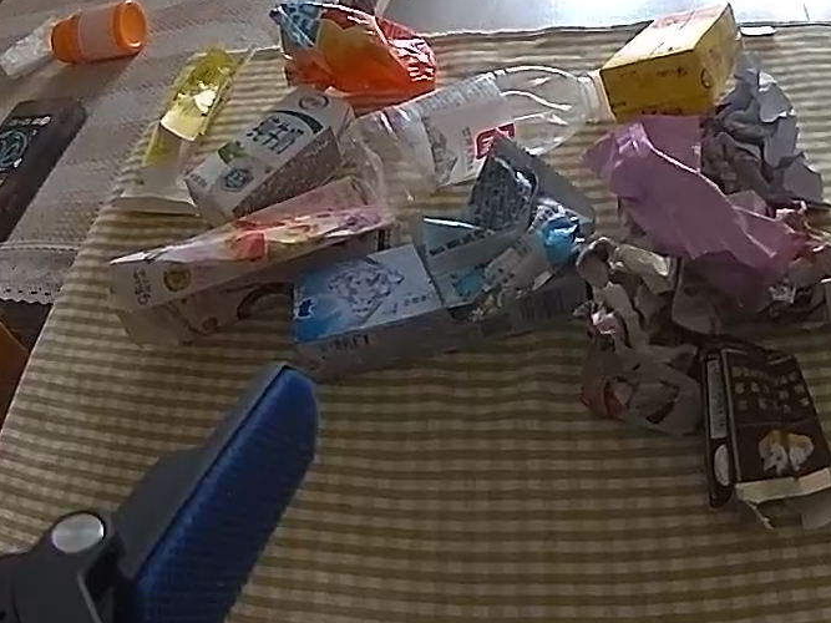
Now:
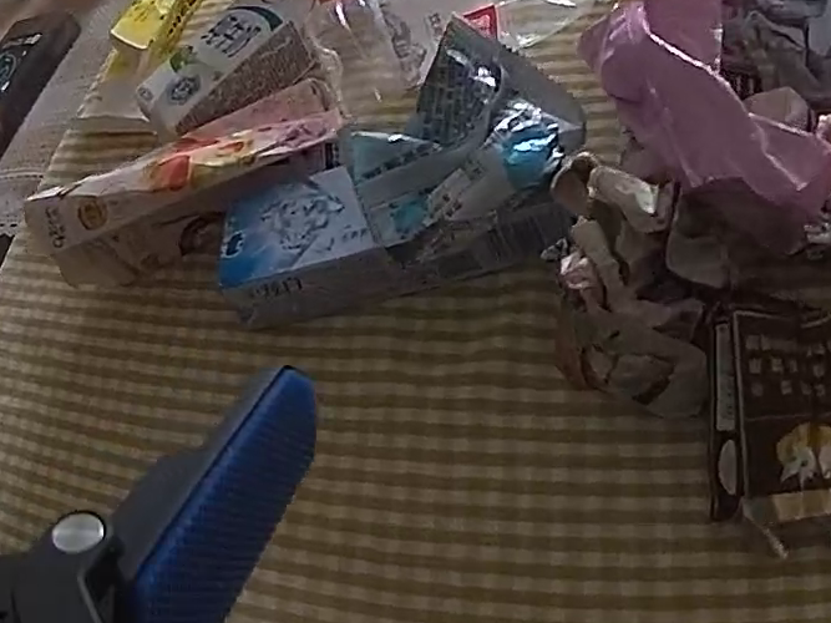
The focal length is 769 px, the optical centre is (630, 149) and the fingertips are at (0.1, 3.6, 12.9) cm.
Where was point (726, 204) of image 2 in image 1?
[714, 273]
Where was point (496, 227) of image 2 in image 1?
[529, 296]
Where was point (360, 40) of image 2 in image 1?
[400, 146]
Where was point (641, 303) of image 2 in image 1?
[653, 345]
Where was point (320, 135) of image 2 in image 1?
[375, 222]
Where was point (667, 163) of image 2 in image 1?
[669, 243]
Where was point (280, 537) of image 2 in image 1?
[354, 547]
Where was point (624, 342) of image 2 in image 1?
[643, 372]
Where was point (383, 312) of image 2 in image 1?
[430, 364]
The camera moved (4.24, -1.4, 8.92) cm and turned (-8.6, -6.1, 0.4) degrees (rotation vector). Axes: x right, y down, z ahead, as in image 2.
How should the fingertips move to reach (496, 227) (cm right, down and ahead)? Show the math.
Same point in image 1: (529, 296)
Lens distortion: small
With the camera's turn undone = (529, 296) rotated by (8.6, 6.1, -0.4) degrees = (613, 178)
Parallax in x = 613 − 496 = 117 px
Pixels from centre = 613 − 630 = -17 px
Depth = (focal length × move right − pixels from centre × move ahead) ÷ parallax = (769 × 4.24 − (-17) × 8.92) ÷ 117 = (3260.56 − (-151.64)) ÷ 117 = 3412.2 ÷ 117 = 29.2 cm
Right of the camera = (x − centre x) × depth ÷ focal length = (496 − 630) × 29.2 ÷ 769 = -5.1 cm
Down from the camera = (y − centre y) × depth ÷ focal length = (227 − 149) × 29.2 ÷ 769 = 3.0 cm
Offset = (right, down, depth) − fingertips = (-5.1, 3.0, 29.2) − (0.1, 3.6, 12.9) = (-5.2, -0.6, 16.3) cm
Would the fingertips close on that exact spot? no
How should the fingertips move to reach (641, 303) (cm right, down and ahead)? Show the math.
Same point in image 1: (653, 345)
Lens distortion: small
With the camera's turn undone = (653, 345) rotated by (8.6, 6.1, -0.4) degrees = (735, 226)
Parallax in x = 735 − 641 = 94 px
Pixels from centre = 735 − 630 = 105 px
Depth = (focal length × move right − pixels from centre × move ahead) ÷ parallax = (769 × 4.24 − 105 × 8.92) ÷ 94 = (3260.56 − 936.6) ÷ 94 = 2323.96 ÷ 94 = 24.7 cm
Right of the camera = (x − centre x) × depth ÷ focal length = (641 − 630) × 24.7 ÷ 769 = 0.4 cm
Down from the camera = (y − centre y) × depth ÷ focal length = (303 − 149) × 24.7 ÷ 769 = 4.9 cm
Offset = (right, down, depth) − fingertips = (0.4, 4.9, 24.7) − (0.1, 3.6, 12.9) = (0.3, 1.3, 11.8) cm
Would the fingertips close on that exact spot? no
